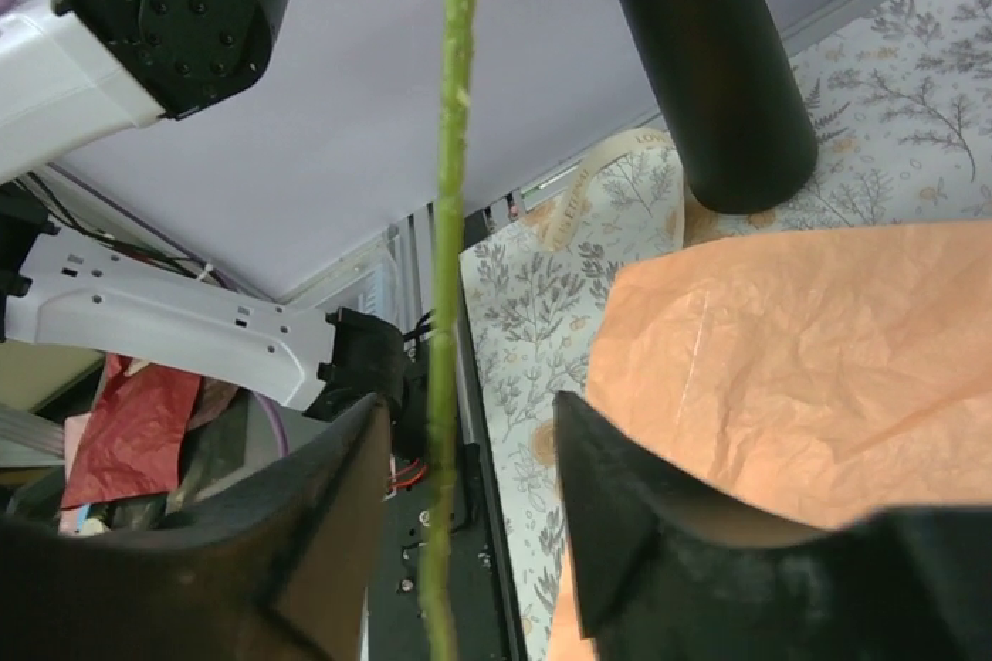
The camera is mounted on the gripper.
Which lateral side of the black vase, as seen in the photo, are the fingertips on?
Left
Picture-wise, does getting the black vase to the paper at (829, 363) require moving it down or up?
Down
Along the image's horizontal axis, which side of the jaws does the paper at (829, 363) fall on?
Right
